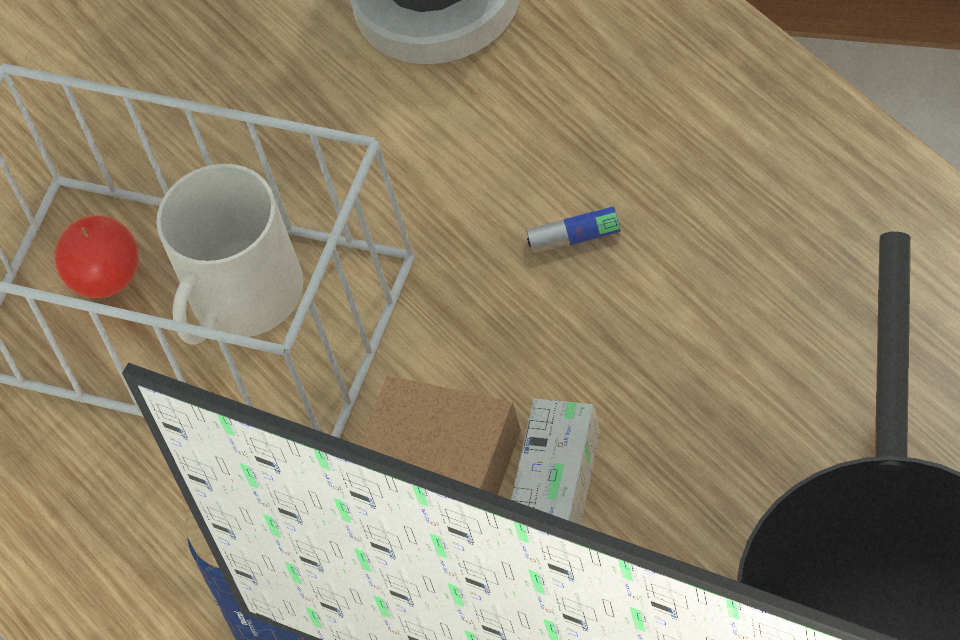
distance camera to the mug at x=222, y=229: 227 cm
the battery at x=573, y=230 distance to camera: 223 cm
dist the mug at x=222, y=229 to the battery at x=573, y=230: 28 cm
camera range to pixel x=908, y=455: 210 cm
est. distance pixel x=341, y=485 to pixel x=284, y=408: 51 cm
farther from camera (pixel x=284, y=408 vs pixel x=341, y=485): Pixel x=284, y=408
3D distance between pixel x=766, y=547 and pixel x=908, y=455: 17 cm
